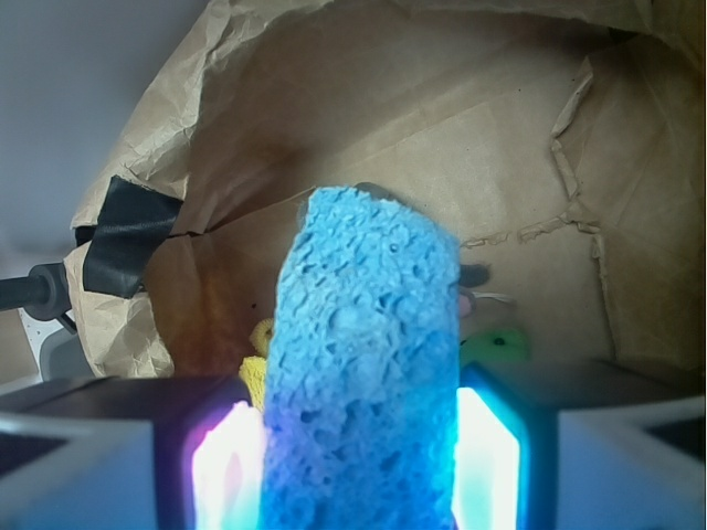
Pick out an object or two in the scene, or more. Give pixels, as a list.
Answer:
- blue sponge (362, 375)

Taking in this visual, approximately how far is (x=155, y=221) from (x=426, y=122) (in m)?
0.133

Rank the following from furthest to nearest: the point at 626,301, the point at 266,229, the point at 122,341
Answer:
the point at 266,229 > the point at 626,301 > the point at 122,341

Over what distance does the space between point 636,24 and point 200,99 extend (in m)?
0.138

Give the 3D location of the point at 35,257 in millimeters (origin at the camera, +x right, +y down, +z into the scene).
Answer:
(-229, -9, 262)

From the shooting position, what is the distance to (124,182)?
0.383 feet

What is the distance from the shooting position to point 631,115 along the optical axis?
0.147 metres

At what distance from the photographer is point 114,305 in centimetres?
11.8

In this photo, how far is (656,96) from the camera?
5.56 inches

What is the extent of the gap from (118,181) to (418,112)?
137 millimetres

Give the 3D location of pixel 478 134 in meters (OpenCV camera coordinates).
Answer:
(0.068, -0.065, 0.171)

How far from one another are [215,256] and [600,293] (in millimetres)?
205

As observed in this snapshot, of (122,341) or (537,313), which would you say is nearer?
(122,341)

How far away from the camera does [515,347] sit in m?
0.149

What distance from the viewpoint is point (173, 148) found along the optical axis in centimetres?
11.5

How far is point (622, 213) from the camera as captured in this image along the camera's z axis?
153 millimetres

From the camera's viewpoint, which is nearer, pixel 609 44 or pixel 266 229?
pixel 609 44

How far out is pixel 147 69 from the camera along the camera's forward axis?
0.193m
